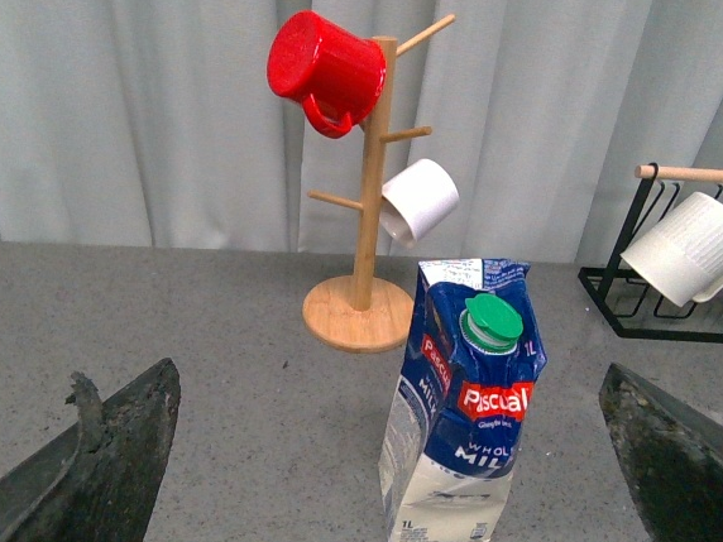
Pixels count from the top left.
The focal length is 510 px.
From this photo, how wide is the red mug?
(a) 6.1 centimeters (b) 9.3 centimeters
(b) 9.3 centimeters
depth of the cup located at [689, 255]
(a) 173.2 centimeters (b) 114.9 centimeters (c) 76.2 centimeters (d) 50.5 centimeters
(d) 50.5 centimeters
